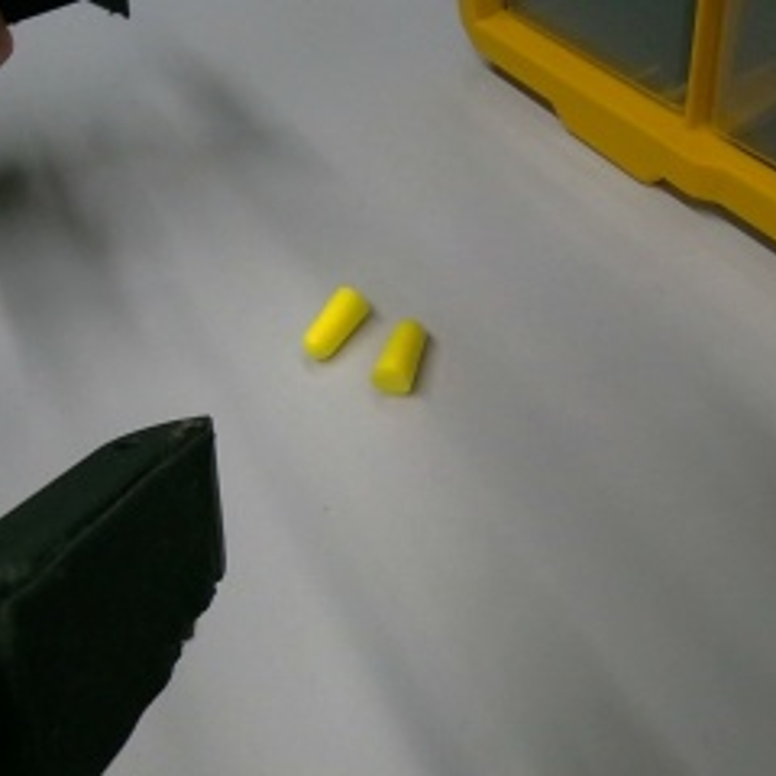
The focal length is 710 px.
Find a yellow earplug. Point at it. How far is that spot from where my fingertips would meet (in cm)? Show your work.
Where the fingertips would meet: pixel (546, 429), depth ≈ 11.2 cm
Yellow earplug: pixel (347, 312), depth ≈ 22.8 cm
Ahead = object depth - fingertip depth = 22.8 - 11.2 = 11.6 cm
Right of the fingertips ≈ -5.5 cm
Down from the fingertips ≈ -3.1 cm
Distance = √(ahead² + right² + down²) = √(11.6² + (-5.5)² + (-3.1)²) = 13.2 cm
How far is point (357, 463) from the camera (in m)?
0.204
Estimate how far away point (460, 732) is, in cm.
15.7
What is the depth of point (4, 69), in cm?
39.3
